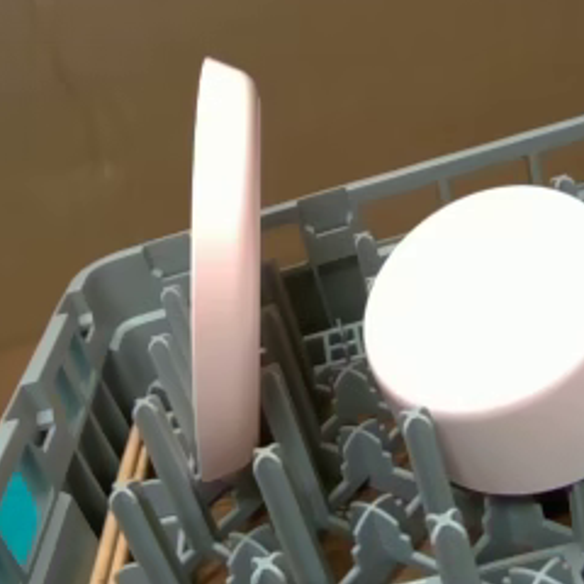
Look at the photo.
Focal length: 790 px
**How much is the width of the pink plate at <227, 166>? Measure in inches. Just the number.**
0.9

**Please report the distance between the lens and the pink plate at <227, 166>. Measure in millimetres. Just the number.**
271

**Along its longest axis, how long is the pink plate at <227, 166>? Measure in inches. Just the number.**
6.1

